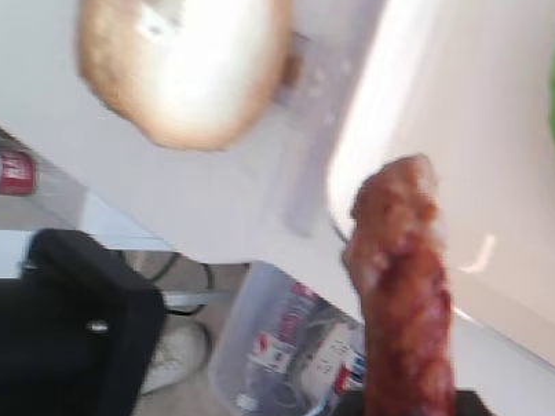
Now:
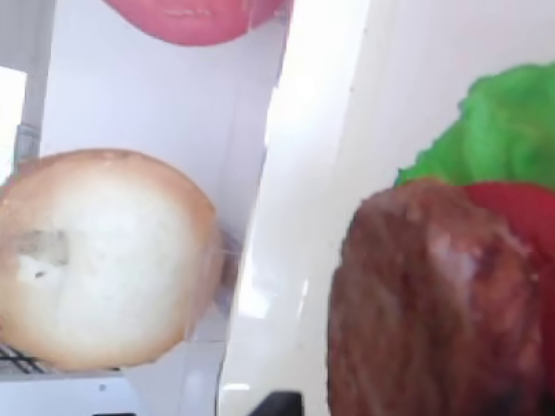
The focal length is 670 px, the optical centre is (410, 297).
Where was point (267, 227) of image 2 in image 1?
[398, 17]
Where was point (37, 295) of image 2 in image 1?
[149, 52]
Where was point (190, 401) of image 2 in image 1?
[222, 202]
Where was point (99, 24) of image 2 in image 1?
out of view
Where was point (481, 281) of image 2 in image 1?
out of view
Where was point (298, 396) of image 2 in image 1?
on the gripper
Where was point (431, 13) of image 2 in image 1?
out of view
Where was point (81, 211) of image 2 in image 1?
out of view
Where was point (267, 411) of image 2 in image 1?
on the gripper
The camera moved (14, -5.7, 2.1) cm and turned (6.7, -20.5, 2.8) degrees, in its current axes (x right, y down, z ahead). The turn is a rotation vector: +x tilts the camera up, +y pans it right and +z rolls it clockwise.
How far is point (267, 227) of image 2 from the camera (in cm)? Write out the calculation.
Match in image 1: (398, 17)
Lens distortion: small
With the camera's turn undone = (398, 17) rotated by (-6.7, 20.5, -2.8) degrees = (630, 88)
Shift in x = 630 - 267 = 363 px
Pixels from centre = 630 - 410 = 220 px
Depth = (focal length * move right - pixels from centre * move ahead) / shift = (670 * 14 - 220 * 2.1) / 363 = (9380 - 462) / 363 = 8918 / 363 = 24.6 cm
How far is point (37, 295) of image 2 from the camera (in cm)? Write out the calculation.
Match in image 1: (149, 52)
Lens distortion: small
With the camera's turn undone = (149, 52) rotated by (-6.7, 20.5, -2.8) degrees = (397, 158)
Shift in x = 397 - 37 = 360 px
Pixels from centre = 397 - 410 = -13 px
Depth = (focal length * move right - pixels from centre * move ahead) / shift = (670 * 14 - (-13) * 2.1) / 360 = (9380 - (-27.3)) / 360 = 9407.3 / 360 = 26.1 cm
